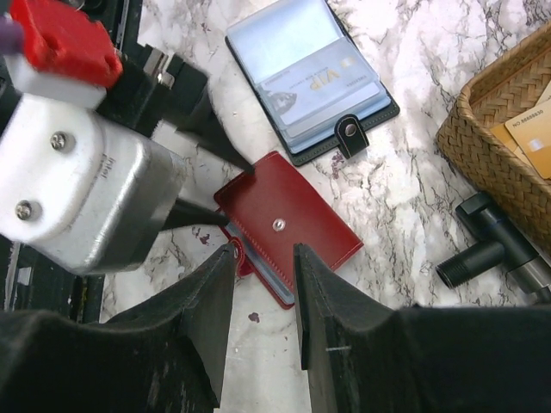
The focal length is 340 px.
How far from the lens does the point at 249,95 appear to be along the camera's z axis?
0.321 metres

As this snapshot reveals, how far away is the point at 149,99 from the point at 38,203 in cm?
6.0

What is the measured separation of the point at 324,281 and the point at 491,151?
187mm

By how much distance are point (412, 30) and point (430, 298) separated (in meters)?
0.241

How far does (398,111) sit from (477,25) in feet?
0.369

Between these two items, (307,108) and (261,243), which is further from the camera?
(307,108)

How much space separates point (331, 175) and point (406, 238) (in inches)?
3.15

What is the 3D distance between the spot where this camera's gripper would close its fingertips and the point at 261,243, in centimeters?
10.0

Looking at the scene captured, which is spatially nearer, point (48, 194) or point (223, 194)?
point (48, 194)

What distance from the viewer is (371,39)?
31.5 cm

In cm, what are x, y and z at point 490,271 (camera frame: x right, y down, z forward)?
(16.1, 4.8, 25.4)

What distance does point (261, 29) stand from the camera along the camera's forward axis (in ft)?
1.011

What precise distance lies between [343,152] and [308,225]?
3.21 inches

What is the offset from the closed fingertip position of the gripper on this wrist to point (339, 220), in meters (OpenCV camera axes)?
(0.052, -0.011, 0.107)

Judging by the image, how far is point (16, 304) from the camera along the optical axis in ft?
1.016

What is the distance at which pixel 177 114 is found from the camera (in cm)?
15.8

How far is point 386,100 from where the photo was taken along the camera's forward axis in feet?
0.941

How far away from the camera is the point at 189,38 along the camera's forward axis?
1.143 feet

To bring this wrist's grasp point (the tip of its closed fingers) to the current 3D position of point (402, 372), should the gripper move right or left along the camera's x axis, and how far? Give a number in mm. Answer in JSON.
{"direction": "right", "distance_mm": 18}

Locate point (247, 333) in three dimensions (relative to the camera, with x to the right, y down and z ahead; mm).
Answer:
(-25, 101, 272)

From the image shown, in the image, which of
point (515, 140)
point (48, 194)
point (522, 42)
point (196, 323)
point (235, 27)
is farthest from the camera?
point (235, 27)

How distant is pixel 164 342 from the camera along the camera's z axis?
62 mm

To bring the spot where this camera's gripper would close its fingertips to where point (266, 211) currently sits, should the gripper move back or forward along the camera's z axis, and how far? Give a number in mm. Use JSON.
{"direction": "forward", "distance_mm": 106}

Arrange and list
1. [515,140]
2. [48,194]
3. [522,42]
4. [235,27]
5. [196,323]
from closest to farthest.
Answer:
[196,323], [48,194], [522,42], [515,140], [235,27]

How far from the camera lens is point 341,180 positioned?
28.9cm

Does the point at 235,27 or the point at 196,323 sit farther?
the point at 235,27

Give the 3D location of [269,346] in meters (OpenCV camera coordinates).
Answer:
(-0.007, 0.109, 0.267)
